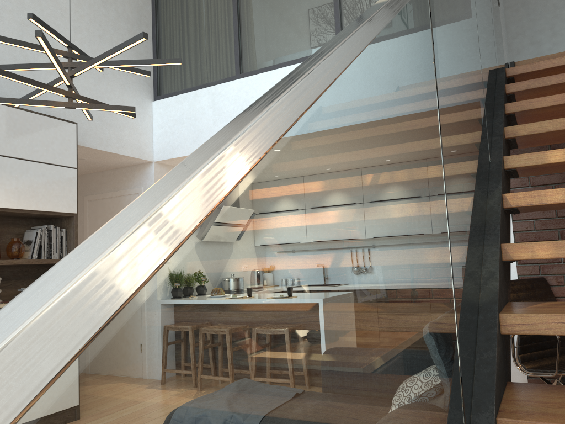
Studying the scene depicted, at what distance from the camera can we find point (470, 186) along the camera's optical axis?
1297 millimetres

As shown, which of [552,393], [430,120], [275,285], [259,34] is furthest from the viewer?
[259,34]

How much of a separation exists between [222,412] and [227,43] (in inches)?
210

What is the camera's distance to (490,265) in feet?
4.44

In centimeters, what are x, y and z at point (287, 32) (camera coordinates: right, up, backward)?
(5, 179, -488)

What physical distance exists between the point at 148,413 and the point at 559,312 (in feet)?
3.97

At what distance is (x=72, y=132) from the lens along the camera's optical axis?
4188 mm

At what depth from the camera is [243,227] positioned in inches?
11.9

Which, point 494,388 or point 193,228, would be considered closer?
point 193,228

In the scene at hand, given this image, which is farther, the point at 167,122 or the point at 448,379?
the point at 167,122

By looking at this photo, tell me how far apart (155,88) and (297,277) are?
18.6ft

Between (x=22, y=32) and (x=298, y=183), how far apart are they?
474 cm

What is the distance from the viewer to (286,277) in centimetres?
35

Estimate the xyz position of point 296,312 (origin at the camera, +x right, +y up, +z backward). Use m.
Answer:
(0.01, -0.07, -0.36)

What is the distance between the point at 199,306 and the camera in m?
0.26

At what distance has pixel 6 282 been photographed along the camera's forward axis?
3902mm

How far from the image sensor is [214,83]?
17.2ft

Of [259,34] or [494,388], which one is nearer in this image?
[494,388]

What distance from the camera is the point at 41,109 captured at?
4340 mm

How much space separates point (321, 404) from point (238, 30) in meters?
5.20

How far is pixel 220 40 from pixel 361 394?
5.27 meters

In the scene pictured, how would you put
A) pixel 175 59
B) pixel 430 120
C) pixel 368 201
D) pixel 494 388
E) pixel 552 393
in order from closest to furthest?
pixel 368 201 < pixel 430 120 < pixel 494 388 < pixel 552 393 < pixel 175 59

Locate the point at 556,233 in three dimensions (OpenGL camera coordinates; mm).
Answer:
(2023, -157, -3605)
